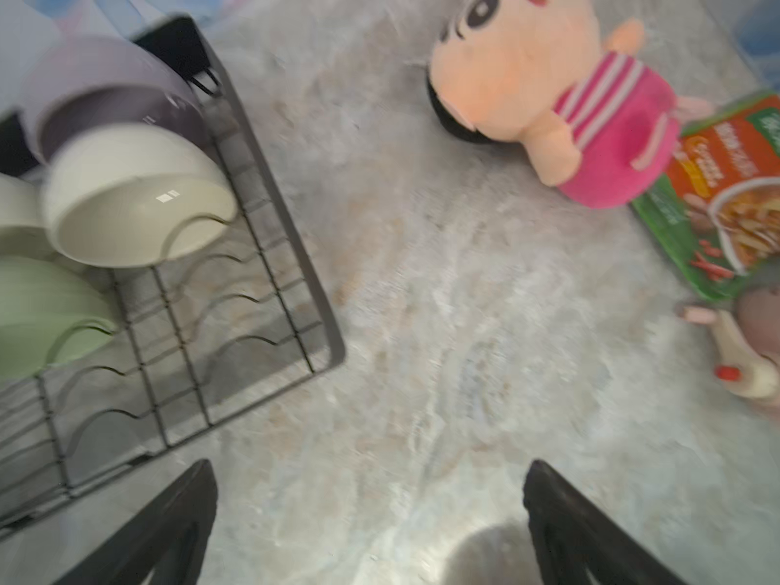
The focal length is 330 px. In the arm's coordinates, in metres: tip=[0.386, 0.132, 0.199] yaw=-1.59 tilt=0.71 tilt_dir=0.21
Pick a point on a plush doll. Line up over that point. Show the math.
Plush doll: pixel (585, 111)
Going straight down, the gripper lands at: (416, 410)
Gap right in the image: about 0.121 m
Gap up in the image: about 0.190 m
Image right, in the arm's axes = (cos(yaw), sin(yaw)) = (cos(-1.59), sin(-1.59)) = (-0.019, -1.000)
Image up, in the arm's axes = (-sin(yaw), cos(yaw)) = (1.000, -0.019)
Move = gap right * image right + gap up * image up = 0.121 * (-0.019, -1.000) + 0.190 * (1.000, -0.019) = (0.188, -0.125) m
Goal = tip + move = (0.386, 0.132) + (0.188, -0.125) = (0.574, 0.007) m
Distance to move = sqrt(0.188^2 + (-0.125)^2) = 0.226 m
Lined up before moving (within 0.02 m)? 0.226 >= 0.02, so no
